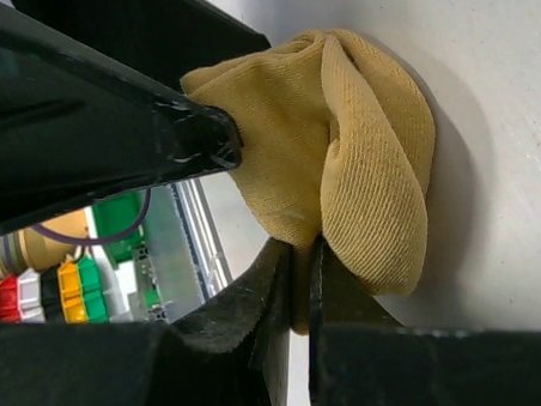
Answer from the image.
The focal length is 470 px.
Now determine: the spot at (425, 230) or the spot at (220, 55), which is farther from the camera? spot at (220, 55)
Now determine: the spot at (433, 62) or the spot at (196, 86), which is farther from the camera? spot at (196, 86)
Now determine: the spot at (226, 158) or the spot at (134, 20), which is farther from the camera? spot at (134, 20)
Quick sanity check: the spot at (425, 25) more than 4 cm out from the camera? yes
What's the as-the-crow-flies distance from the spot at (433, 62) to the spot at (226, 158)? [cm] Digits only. 5.2
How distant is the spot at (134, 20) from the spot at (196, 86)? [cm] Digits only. 4.5
